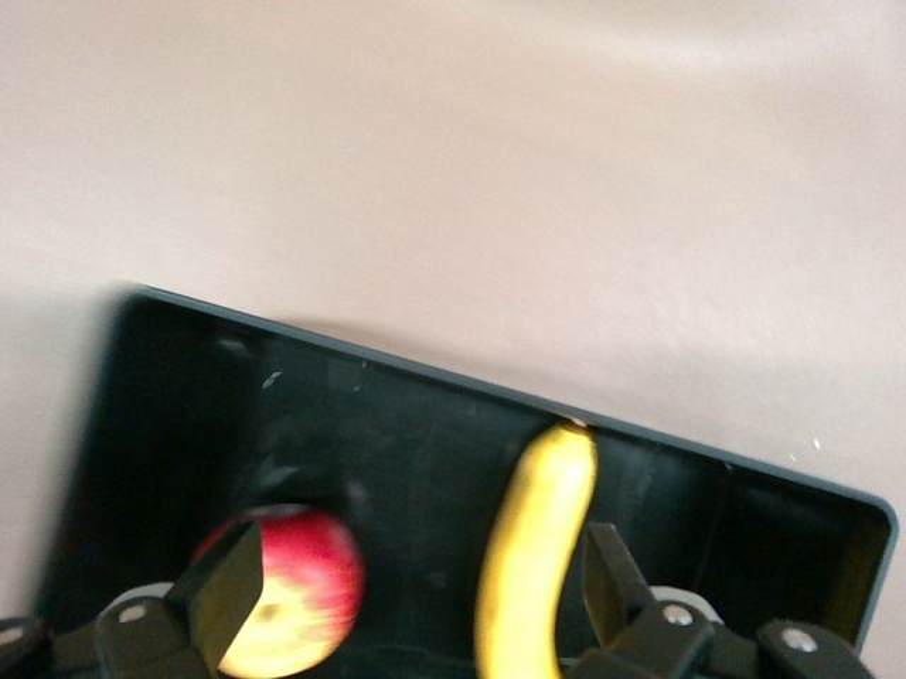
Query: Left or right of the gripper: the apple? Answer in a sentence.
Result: For the apple, it's left.
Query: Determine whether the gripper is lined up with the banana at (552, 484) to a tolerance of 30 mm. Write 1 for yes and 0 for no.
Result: 0
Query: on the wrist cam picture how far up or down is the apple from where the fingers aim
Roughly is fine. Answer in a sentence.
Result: It's 62 mm down.
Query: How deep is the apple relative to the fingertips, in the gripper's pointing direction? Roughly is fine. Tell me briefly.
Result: Still 69 mm.
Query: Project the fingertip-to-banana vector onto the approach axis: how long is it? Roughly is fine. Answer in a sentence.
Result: It's 115 mm.
